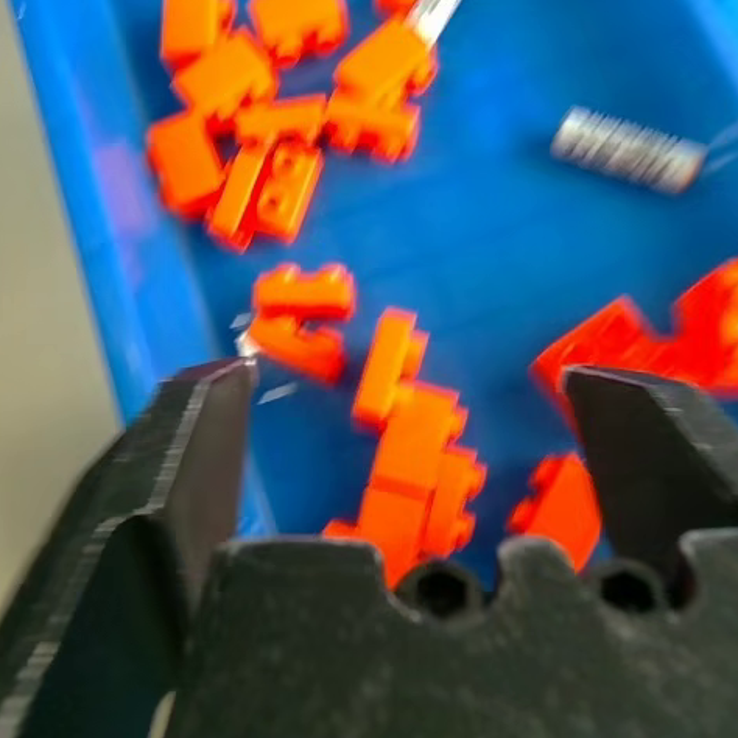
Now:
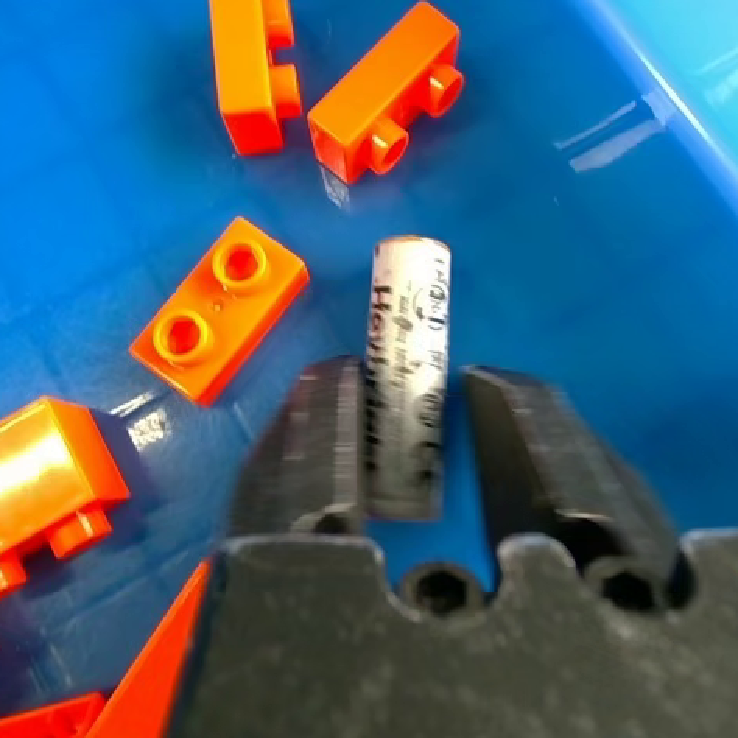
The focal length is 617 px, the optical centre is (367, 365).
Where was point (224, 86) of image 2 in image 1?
out of view
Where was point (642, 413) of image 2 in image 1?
[582, 64]
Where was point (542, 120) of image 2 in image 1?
out of view
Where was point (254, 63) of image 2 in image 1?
out of view
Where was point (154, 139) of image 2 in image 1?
out of view
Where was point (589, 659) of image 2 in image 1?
on the gripper
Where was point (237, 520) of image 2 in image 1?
on the gripper
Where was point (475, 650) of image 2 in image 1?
on the gripper
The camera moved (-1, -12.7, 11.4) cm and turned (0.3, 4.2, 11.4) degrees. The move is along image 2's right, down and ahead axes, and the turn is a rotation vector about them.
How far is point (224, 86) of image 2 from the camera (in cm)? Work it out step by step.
In image 1: out of view, so can't triangulate
Depth by eye ~ 11.0 cm
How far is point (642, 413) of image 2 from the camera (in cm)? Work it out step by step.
In image 1: (582, 64)
Lens distortion: small
Corrected for the turn = (582, 64) rotated by (-0.3, -4.2, -11.4) degrees = (471, 42)
Disparity in y = 42 - 413 = -371 px
Pixels from centre = 42 - 365 = -323 px
Depth = (focal length * move down - pixels from centre * move ahead) / disparity = (617 * (-12.7) - (-323) * 11.4) / (-371) = (-7835.9 - (-3682.2)) / (-371) = -4153.7 / (-371) = 11.2 cm
